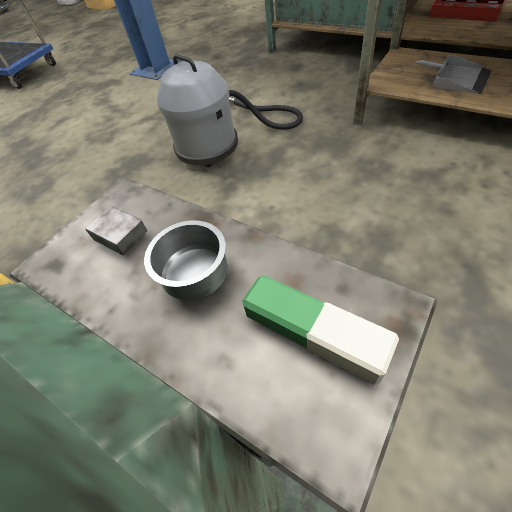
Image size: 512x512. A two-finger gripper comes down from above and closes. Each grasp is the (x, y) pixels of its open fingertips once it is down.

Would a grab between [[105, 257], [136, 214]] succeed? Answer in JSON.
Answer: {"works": true}

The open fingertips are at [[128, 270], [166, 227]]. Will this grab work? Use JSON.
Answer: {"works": false, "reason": "misses"}

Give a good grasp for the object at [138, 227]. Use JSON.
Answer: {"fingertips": [[97, 253], [138, 214]]}

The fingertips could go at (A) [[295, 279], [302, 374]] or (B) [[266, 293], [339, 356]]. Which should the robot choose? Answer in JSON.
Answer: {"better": "A", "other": "too_narrow"}

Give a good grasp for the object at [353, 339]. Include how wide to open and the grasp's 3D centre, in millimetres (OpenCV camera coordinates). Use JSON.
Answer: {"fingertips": [[298, 359], [328, 301]], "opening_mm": 58, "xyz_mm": [48, 61, 270]}

